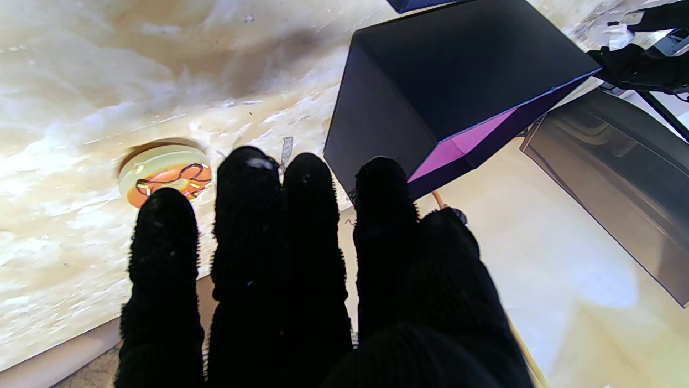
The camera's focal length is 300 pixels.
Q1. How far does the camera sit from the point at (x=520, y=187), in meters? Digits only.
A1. 0.632

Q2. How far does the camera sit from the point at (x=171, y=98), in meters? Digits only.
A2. 0.133

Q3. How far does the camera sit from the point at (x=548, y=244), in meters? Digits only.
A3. 0.574

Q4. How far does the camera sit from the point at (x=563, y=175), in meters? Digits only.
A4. 0.665

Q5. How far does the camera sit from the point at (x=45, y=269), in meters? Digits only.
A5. 0.196

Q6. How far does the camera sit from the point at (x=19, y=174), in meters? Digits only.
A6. 0.123

